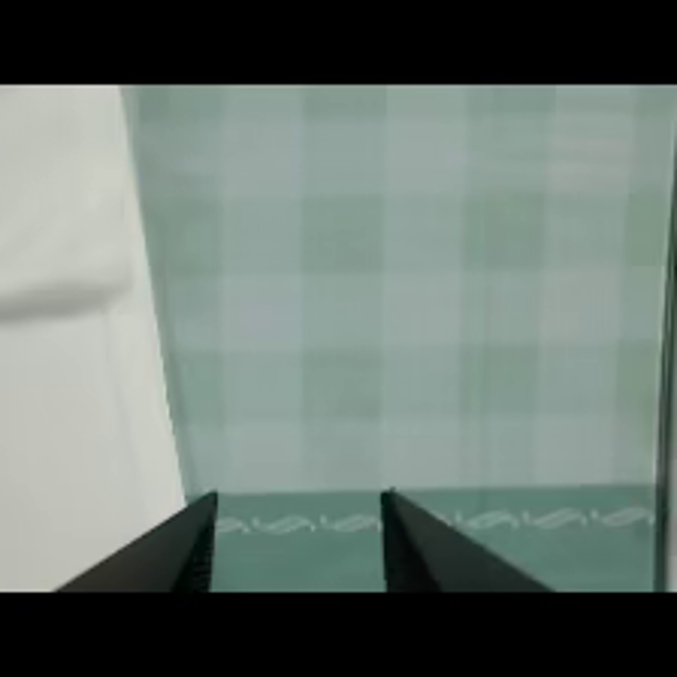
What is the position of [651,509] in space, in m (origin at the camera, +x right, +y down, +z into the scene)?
(0.197, 0.073, 0.383)

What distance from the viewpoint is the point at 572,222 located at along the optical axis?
36.2cm

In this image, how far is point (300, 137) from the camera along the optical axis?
356 mm

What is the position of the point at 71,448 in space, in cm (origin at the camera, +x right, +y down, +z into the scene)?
(-11.8, 3.8, 36.8)

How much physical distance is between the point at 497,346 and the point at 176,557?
26.3 cm

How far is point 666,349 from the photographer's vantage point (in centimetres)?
37.1

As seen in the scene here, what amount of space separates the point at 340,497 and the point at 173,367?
4.46 inches

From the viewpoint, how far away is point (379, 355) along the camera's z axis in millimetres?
365

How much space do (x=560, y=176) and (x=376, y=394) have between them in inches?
5.80

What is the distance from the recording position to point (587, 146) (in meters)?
0.358

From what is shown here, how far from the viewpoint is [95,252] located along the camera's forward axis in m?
0.357

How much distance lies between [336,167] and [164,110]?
92mm

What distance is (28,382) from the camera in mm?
363

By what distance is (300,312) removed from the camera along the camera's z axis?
362mm

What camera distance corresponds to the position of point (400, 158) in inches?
14.00

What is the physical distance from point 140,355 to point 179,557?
8.91 inches

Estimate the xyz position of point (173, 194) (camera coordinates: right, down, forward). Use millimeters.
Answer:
(-62, -94, 357)

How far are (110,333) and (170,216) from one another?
69 mm
